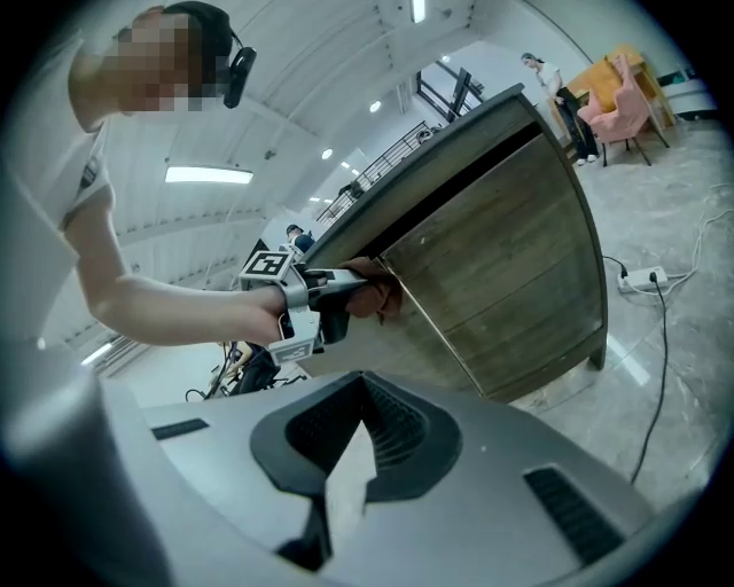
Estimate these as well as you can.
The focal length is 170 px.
How far away does the spot at (505,265) sit from the point where this was shot, in inches?
9.8 inches

Q: distance between point (287,214) and the spot at (505,265), in inches?
149.5 inches

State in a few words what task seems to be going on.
Opening or closing furniture

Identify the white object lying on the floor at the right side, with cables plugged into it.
It is a white power strip.

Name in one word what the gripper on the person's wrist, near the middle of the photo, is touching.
Cabinet

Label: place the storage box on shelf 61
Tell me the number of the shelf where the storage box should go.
The storage box should go on shelf 61.

